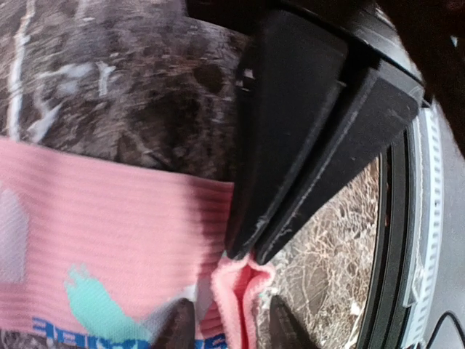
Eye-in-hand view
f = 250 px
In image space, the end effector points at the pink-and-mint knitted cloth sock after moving up.
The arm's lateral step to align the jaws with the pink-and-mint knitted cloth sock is 5 centimetres to the left.
